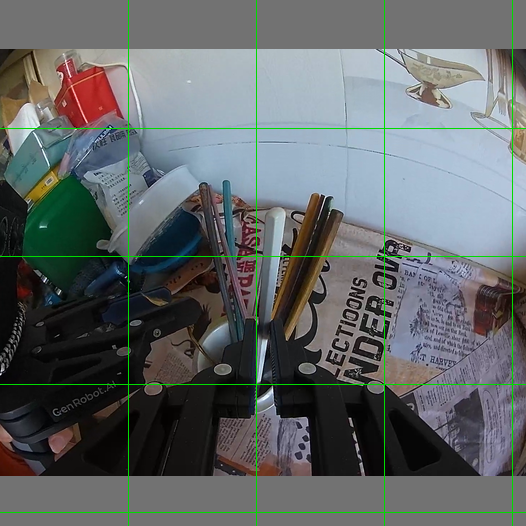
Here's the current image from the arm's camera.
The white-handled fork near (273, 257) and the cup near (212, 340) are 138 mm apart.
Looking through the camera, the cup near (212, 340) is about 199 mm away.
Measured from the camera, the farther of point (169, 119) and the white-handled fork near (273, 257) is point (169, 119).
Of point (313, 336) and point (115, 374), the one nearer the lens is point (115, 374).
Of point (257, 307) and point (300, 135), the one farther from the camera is point (257, 307).
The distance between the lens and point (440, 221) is 233 mm.
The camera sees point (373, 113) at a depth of 183 mm.
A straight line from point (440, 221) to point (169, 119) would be 460 mm long.
